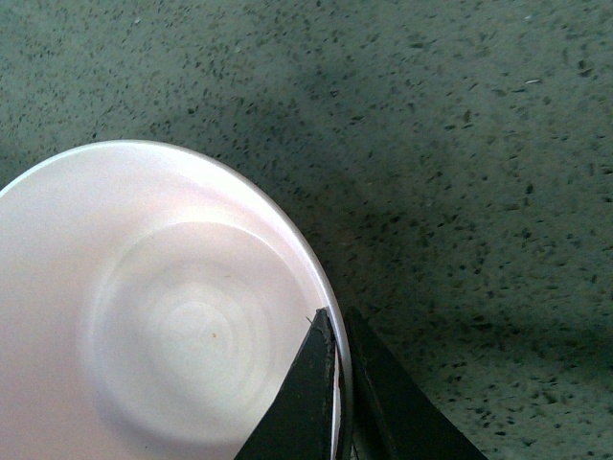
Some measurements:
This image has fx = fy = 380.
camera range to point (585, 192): 10.8 cm.
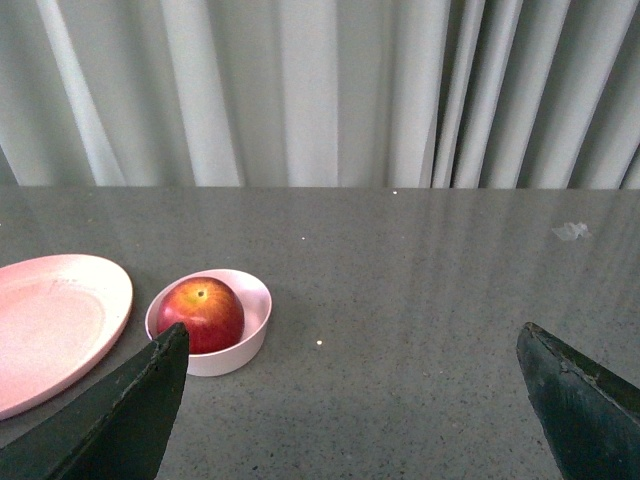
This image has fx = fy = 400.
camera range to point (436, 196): 69.4 cm.
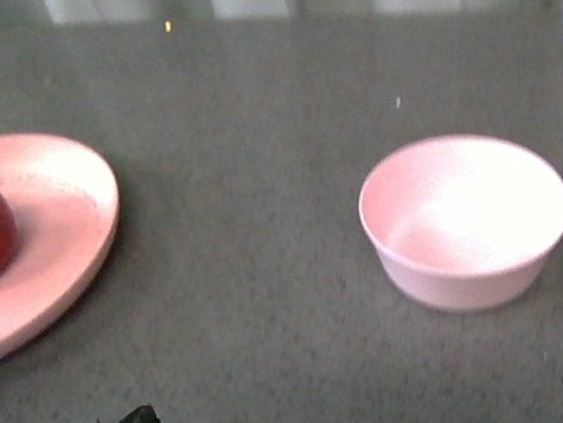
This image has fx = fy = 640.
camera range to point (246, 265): 40.7 cm.
